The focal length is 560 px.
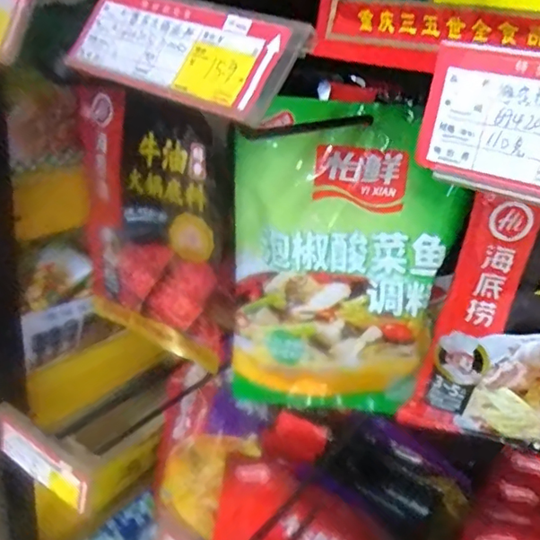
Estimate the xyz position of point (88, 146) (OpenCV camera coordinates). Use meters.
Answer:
(-0.152, -0.103, 0.471)

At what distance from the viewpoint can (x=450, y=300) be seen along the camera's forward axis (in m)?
0.399

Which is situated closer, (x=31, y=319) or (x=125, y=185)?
(x=125, y=185)

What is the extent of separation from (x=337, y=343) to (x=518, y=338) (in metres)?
0.130

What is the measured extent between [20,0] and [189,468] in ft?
1.699

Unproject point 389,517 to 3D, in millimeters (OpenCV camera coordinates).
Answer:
(95, 196, 447)

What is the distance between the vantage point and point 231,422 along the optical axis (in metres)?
0.633

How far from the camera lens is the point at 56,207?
0.539 metres

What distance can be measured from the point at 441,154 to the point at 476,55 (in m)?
0.031

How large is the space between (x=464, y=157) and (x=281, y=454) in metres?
0.361

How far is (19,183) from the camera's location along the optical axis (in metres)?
0.472

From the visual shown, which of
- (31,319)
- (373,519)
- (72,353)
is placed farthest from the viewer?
(72,353)

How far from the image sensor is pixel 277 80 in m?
0.196

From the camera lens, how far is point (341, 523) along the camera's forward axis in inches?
17.48

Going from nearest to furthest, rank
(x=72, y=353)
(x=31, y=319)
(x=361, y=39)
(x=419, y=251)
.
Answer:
(x=361, y=39) < (x=419, y=251) < (x=31, y=319) < (x=72, y=353)

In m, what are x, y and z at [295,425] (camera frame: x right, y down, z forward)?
(0.023, 0.142, 0.513)

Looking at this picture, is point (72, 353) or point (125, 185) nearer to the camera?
point (125, 185)

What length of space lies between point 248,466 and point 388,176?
0.263 metres

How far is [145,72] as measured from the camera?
0.711ft

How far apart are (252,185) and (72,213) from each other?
0.237m

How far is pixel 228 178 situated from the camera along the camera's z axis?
1.328 feet

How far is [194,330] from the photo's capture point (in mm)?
445
